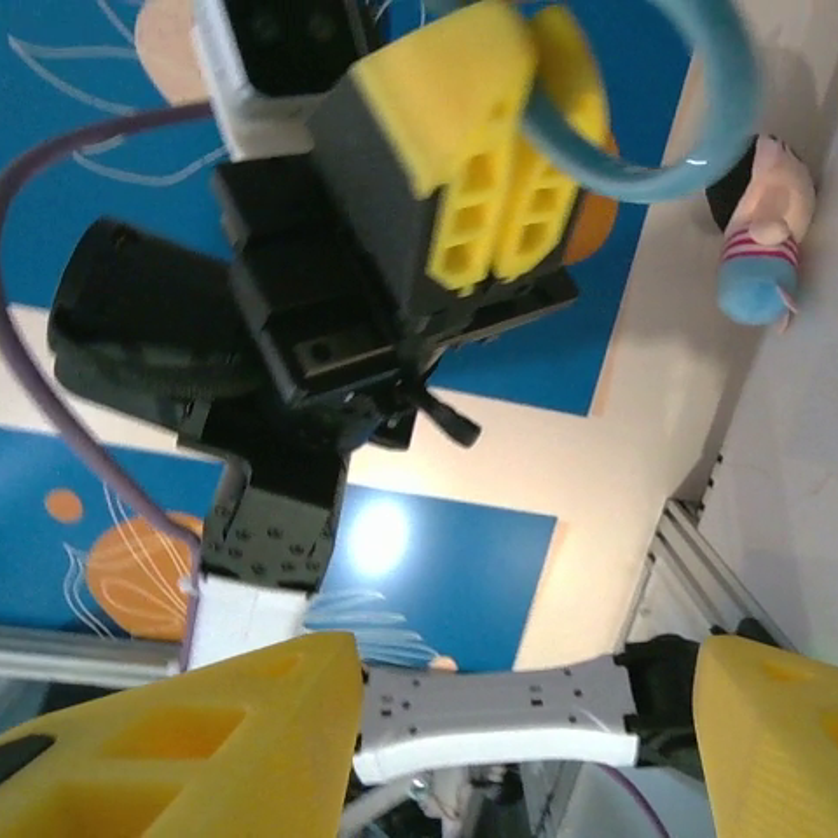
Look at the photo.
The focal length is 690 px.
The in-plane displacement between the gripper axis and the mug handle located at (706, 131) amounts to 32 mm to the right and 63 mm up.
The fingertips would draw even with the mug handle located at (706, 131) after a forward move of 65 mm.
